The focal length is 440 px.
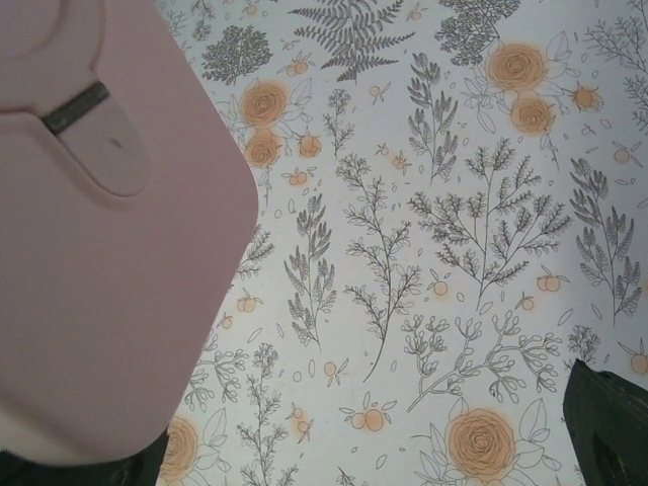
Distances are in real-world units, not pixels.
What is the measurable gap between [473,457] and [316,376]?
108mm

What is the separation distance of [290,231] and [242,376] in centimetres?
10.5

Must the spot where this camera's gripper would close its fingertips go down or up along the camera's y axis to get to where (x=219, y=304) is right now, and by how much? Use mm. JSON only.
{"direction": "up", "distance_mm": 23}

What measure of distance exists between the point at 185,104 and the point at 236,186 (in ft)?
0.066

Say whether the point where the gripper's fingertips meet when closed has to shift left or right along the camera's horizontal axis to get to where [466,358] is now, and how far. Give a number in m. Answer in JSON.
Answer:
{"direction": "right", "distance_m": 0.078}

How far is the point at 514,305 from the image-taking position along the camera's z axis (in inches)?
10.37

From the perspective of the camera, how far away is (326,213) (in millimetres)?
315

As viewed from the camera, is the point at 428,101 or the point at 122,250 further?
the point at 428,101

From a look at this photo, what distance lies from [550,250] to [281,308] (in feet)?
0.599

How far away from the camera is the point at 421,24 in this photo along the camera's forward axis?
33.6cm

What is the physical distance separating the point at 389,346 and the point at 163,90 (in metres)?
0.227

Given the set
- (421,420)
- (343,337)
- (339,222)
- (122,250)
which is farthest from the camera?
(339,222)

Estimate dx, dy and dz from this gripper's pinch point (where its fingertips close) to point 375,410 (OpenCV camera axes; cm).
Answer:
(2.1, 7.1, 17.6)

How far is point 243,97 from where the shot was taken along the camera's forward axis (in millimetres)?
363

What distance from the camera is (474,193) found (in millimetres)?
289

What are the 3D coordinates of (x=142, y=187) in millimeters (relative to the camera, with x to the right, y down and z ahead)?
(-30, -9, 74)

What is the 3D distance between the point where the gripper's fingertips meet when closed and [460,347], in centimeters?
19.0

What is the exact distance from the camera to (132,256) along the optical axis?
6.9cm

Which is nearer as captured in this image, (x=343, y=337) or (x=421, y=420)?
(x=421, y=420)

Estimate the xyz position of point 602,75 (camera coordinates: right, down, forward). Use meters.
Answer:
(0.195, -0.118, 0.286)

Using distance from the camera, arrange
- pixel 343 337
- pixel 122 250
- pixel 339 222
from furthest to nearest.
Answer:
pixel 339 222, pixel 343 337, pixel 122 250

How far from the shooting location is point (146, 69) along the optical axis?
0.083 metres

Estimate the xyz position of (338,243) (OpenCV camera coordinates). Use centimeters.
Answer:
(1.1, 0.0, 30.7)

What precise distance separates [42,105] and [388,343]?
24.6 cm

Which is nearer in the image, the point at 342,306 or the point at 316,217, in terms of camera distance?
the point at 342,306

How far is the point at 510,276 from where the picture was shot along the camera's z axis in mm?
268

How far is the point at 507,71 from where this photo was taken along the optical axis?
0.306m
